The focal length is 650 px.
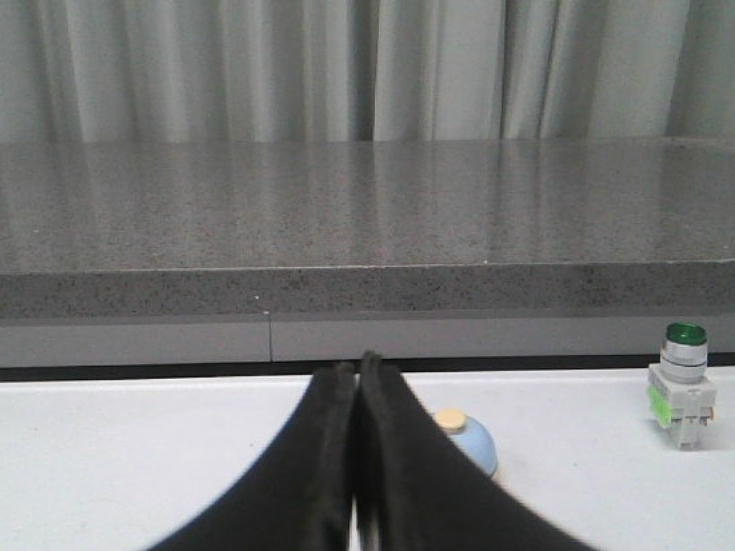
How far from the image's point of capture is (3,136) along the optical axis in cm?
109.0

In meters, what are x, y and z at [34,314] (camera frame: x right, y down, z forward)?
(-0.267, 0.031, 0.522)

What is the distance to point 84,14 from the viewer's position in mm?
1028

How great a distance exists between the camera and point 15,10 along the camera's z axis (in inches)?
40.88

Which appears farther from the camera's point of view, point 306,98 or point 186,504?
point 306,98

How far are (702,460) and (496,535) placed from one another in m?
0.438

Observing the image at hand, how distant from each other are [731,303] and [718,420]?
10.4 cm

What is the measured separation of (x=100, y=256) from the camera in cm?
54.6

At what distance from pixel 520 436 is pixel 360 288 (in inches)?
6.40

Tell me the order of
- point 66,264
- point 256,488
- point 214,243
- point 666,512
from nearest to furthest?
point 256,488 → point 666,512 → point 66,264 → point 214,243

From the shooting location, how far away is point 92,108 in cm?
108.4

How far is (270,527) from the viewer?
0.069 meters

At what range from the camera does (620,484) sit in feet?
1.379

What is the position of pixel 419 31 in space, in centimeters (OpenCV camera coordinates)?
(8.4, -39.5, 105.5)

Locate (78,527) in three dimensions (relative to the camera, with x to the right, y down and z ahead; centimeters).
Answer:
(-16.9, 14.7, 38.5)

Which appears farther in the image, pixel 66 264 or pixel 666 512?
pixel 66 264

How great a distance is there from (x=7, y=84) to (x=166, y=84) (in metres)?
0.262

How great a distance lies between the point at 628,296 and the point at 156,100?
84.9cm

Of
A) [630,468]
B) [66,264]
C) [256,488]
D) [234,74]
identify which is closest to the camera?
[256,488]

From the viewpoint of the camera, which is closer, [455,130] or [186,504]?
[186,504]

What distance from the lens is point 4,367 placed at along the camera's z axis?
54.5cm

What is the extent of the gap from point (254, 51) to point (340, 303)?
0.651 meters

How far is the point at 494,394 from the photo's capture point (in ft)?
1.718
